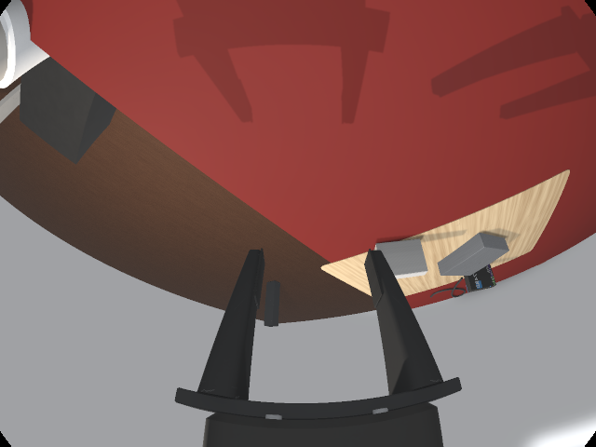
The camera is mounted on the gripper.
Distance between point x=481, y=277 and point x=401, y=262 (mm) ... 267
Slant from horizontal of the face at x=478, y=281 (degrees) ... 90
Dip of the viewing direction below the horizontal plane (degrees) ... 34
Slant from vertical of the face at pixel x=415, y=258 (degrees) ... 0
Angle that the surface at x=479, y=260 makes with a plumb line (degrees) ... 90
